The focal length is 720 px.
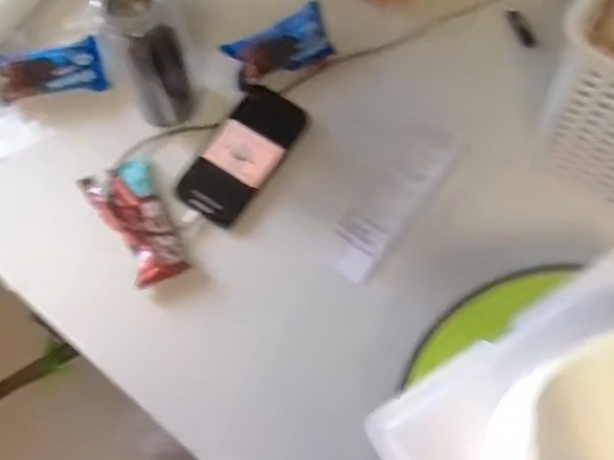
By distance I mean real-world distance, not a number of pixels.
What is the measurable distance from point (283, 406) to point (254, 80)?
326 millimetres

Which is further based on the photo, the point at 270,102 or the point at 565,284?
the point at 270,102

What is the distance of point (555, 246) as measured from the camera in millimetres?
701

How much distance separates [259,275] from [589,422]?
1.181 feet

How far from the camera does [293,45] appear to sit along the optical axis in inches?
28.74

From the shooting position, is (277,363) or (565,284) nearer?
(565,284)

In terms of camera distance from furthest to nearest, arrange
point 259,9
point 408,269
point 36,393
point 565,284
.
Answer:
point 36,393, point 259,9, point 408,269, point 565,284

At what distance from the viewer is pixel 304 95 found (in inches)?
29.14

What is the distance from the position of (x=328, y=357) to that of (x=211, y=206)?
7.23 inches

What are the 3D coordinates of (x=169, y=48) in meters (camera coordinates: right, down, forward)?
(-0.126, -0.166, 0.647)

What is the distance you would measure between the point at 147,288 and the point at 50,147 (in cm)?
19.8

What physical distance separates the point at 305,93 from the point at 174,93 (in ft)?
0.441

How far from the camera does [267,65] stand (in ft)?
2.412

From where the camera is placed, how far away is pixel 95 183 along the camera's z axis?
703mm

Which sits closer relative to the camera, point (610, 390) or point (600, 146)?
point (610, 390)

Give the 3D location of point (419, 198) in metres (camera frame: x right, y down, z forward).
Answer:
(0.109, -0.030, 0.697)

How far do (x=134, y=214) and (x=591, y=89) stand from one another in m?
0.423

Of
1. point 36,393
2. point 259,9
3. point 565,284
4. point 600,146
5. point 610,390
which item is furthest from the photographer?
point 36,393

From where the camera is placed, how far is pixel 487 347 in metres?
0.522

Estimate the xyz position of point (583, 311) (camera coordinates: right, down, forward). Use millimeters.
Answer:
(197, 58, 518)

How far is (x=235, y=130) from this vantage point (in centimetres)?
72.2

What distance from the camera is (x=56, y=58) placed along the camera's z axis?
2.365ft

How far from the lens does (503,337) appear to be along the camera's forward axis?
523mm
